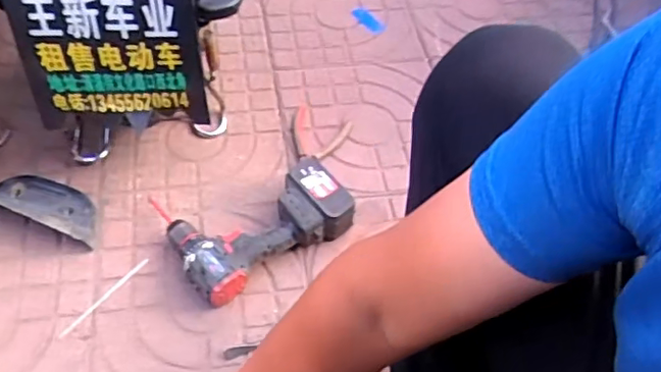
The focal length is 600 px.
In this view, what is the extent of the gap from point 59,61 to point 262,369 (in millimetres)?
415

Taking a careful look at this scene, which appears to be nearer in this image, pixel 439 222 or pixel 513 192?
pixel 513 192

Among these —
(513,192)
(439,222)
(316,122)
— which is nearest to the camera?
(513,192)

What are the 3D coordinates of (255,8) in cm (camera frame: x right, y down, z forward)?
(-15.6, -36.9, 124.6)

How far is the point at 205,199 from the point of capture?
0.941 metres

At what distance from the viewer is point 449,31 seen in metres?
1.253

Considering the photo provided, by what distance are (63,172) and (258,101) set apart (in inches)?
13.61

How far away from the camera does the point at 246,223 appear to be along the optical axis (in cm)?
92.1

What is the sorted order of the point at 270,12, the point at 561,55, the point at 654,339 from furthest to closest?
the point at 270,12, the point at 561,55, the point at 654,339

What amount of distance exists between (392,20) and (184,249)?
708 millimetres

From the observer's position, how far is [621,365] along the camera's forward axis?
1.062ft

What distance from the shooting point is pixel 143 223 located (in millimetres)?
908

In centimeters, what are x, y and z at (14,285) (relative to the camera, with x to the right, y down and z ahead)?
(-43.7, 13.8, 83.1)

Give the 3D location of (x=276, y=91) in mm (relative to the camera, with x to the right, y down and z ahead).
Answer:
(-98, -174, 1100)

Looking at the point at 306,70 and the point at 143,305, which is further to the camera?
the point at 306,70

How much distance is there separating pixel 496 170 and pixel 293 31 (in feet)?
3.073

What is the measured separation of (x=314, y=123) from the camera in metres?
1.059

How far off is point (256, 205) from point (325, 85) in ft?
0.998

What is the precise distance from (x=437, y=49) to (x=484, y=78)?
774 mm

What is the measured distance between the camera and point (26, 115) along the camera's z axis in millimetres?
1015

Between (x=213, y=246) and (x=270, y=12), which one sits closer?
(x=213, y=246)

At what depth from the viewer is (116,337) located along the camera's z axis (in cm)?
80.2

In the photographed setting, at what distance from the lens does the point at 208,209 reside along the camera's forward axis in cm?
93.0
